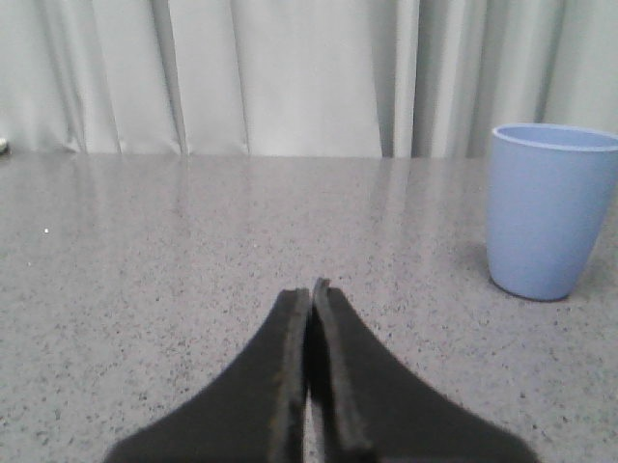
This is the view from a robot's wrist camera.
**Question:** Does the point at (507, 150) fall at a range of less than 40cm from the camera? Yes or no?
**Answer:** yes

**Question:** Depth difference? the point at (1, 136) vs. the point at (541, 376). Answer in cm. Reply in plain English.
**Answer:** The gap is 43.4cm.

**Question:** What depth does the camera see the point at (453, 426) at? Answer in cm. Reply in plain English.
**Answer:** That's 6.2cm.

